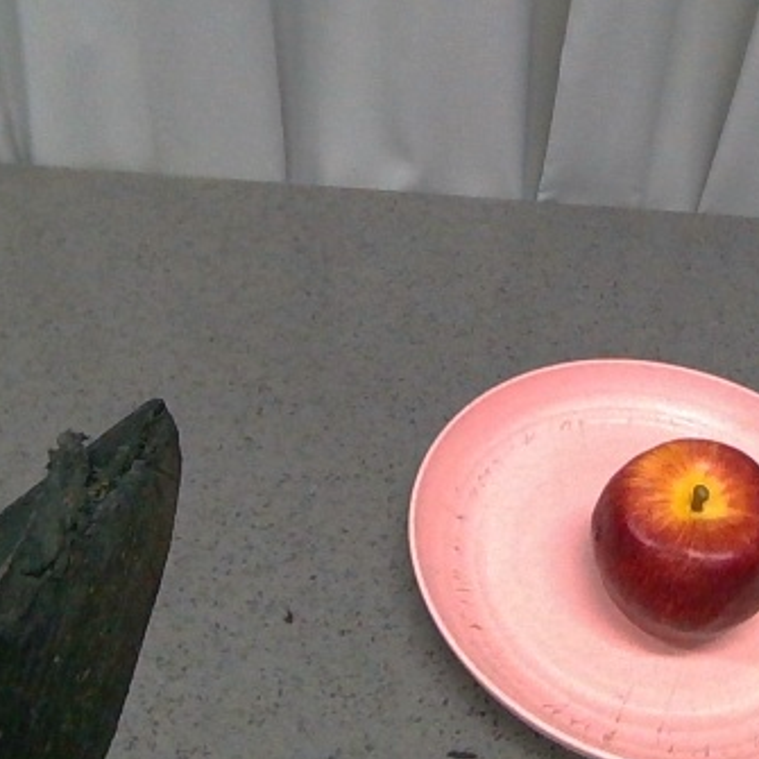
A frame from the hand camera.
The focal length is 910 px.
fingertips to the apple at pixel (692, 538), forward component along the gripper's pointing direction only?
0.17 metres.
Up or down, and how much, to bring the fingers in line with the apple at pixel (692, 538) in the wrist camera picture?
Down 0.20 metres.
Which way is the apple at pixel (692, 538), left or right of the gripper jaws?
Right.
